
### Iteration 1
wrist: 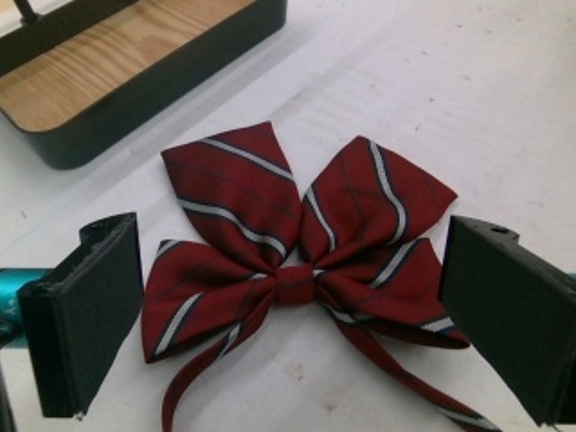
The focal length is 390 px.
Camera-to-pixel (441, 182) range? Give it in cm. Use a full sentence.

Looking through the camera, pixel (441, 182) is about 20.0 cm away.

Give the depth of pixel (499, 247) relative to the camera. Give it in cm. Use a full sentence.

From where the picture was taken, pixel (499, 247) is about 8.4 cm away.

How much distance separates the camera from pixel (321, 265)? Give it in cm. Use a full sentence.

The depth of pixel (321, 265) is 16.3 cm.

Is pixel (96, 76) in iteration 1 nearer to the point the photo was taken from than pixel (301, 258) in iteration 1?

No.

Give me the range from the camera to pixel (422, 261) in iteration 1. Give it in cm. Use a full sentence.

Pixel (422, 261) in iteration 1 lies at roughly 17.5 cm from the camera.


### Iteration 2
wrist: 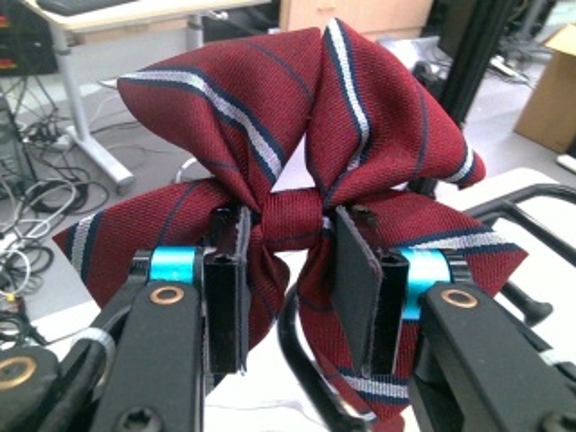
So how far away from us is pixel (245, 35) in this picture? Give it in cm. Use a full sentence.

From the look of it, pixel (245, 35) is 258.6 cm from the camera.


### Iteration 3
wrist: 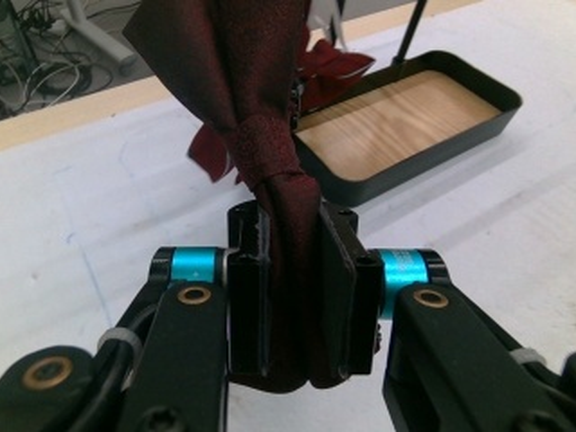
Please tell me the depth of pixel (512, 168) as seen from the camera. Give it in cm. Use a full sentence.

The z-distance from the camera to pixel (512, 168) is 33.7 cm.

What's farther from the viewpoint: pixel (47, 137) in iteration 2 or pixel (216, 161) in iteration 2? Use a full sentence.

Measured from the camera, the farther of pixel (47, 137) in iteration 2 and pixel (216, 161) in iteration 2 is pixel (47, 137) in iteration 2.

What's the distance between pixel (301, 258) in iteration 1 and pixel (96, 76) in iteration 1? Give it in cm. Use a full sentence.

Pixel (96, 76) in iteration 1 lies at a distance from pixel (301, 258) in iteration 1 of about 17.4 cm.


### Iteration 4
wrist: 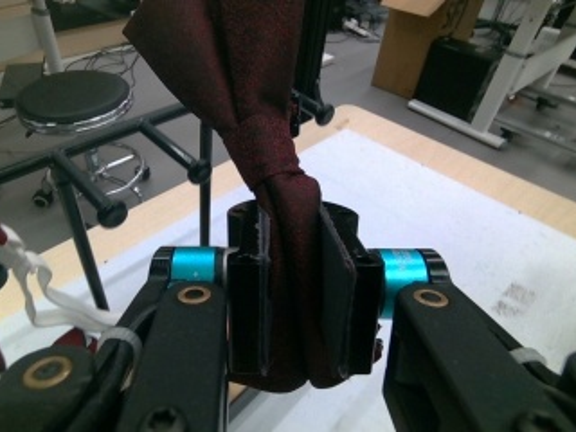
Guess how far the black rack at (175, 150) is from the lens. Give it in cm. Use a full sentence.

The black rack at (175, 150) is at a depth of 17.7 cm.

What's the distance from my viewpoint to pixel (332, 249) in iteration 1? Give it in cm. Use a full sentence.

Seen from the camera, pixel (332, 249) in iteration 1 lies at a depth of 17.5 cm.

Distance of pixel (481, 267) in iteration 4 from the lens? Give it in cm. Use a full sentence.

The depth of pixel (481, 267) in iteration 4 is 41.5 cm.

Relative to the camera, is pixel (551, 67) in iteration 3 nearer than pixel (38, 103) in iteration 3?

Yes.

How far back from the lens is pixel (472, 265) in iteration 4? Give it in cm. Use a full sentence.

From the look of it, pixel (472, 265) in iteration 4 is 41.4 cm from the camera.

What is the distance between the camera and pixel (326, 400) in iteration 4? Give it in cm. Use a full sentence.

The z-distance from the camera to pixel (326, 400) in iteration 4 is 29.0 cm.

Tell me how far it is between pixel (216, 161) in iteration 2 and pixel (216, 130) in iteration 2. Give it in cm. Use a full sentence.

The segment joining pixel (216, 161) in iteration 2 and pixel (216, 130) in iteration 2 has a length of 0.7 cm.

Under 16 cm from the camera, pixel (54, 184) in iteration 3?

No.

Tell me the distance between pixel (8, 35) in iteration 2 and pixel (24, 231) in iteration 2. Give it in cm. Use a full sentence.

The distance of pixel (8, 35) in iteration 2 from pixel (24, 231) in iteration 2 is about 142.1 cm.

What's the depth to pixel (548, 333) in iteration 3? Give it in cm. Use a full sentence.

From the lens, pixel (548, 333) in iteration 3 is about 25.0 cm away.

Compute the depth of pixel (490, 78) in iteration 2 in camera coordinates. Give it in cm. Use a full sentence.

The estimated depth of pixel (490, 78) in iteration 2 from the camera is 282.9 cm.

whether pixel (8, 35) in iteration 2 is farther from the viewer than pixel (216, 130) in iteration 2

Yes.

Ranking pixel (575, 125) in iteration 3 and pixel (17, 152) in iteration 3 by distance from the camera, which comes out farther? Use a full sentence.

When pixel (575, 125) in iteration 3 and pixel (17, 152) in iteration 3 are compared by camera distance, the farther is pixel (575, 125) in iteration 3.

